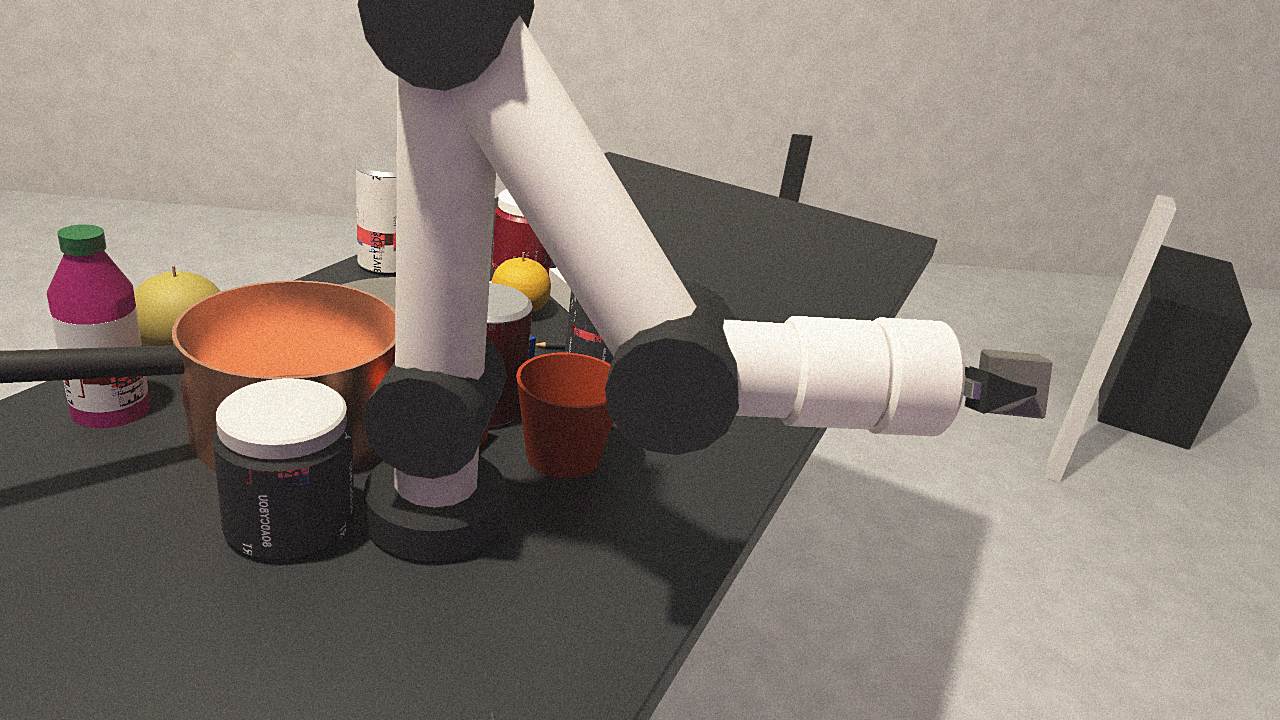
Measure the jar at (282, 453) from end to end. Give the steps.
Physical size ≈ 12.2 cm
Endpoints: (281, 379), (285, 558)
Size in pixels = √((285 − 281)² + (558 − 379)²) = 179 px
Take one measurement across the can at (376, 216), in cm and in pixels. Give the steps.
Physical size ≈ 13.1 cm
Endpoints: (376, 156), (376, 273)
Size in pixels = 273 − 156 = 117 px
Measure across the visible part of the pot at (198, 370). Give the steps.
Physical size ≈ 13.1 cm
Endpoints: (198, 301), (198, 458)
Size in pixels = 458 − 301 = 157 px
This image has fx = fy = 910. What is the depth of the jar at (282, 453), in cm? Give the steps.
Distance from the camera = focal length × physical size ÷ size in pixels = 910 × 12.2 ÷ 179 = 62.0 cm
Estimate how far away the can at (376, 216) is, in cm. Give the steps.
Distance from the camera = focal length × physical size ÷ size in pixels = 910 × 13.1 ÷ 117 = 101.9 cm
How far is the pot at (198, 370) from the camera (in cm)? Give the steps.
Distance from the camera = focal length × physical size ÷ size in pixels = 910 × 13.1 ÷ 157 = 75.9 cm
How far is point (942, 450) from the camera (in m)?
2.585
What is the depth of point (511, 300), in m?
0.779
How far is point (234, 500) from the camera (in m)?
0.601
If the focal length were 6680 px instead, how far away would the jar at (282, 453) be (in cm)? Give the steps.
Distance from the camera = focal length × physical size ÷ size in pixels = 6680 × 12.2 ÷ 179 = 455.3 cm
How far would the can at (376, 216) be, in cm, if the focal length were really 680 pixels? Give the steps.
Distance from the camera = focal length × physical size ÷ size in pixels = 680 × 13.1 ÷ 117 = 76.1 cm
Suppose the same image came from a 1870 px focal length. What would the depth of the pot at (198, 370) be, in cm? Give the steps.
Distance from the camera = focal length × physical size ÷ size in pixels = 1870 × 13.1 ÷ 157 = 156.0 cm
